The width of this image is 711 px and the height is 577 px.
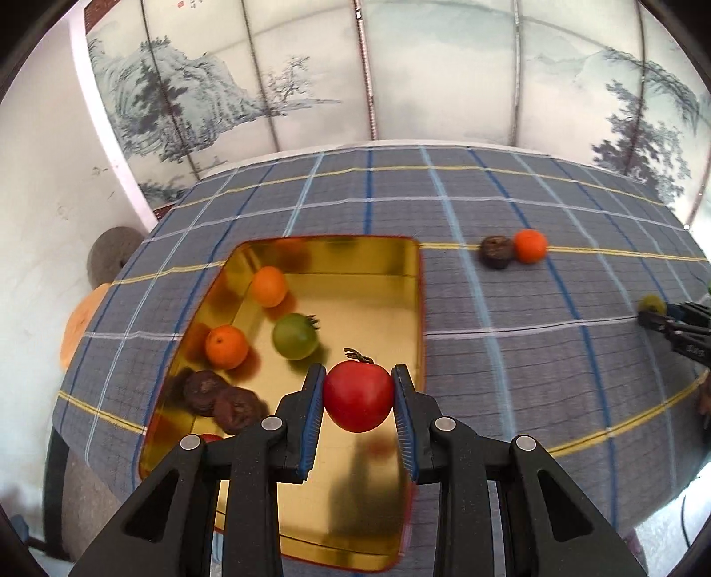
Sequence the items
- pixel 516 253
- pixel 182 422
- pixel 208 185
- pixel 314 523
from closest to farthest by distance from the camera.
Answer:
1. pixel 314 523
2. pixel 182 422
3. pixel 516 253
4. pixel 208 185

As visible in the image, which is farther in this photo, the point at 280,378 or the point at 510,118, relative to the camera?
the point at 510,118

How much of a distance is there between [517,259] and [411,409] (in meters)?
0.247

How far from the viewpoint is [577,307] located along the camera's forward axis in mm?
208

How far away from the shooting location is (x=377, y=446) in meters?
0.166

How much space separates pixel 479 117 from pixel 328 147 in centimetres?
56.2

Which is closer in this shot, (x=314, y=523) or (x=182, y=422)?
(x=314, y=523)

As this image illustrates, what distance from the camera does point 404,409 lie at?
0.085 metres

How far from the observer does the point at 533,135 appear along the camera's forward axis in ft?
2.195

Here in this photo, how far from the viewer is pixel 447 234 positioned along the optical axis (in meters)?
0.295

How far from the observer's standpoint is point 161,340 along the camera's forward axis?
0.247 m

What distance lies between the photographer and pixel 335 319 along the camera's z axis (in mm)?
237

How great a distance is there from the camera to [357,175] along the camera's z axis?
16.44 inches

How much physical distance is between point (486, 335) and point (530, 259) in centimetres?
10.7

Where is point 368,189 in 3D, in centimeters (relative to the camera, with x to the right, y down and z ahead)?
(1.9, -16.5, 38.2)

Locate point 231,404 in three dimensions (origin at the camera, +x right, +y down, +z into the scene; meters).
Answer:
(-0.086, 0.072, 0.165)

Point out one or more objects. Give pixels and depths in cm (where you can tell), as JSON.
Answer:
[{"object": "red tomato", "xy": [357, 396], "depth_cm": 9.6}, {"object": "gold tin", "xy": [417, 310]}]

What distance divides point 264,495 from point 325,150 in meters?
0.609
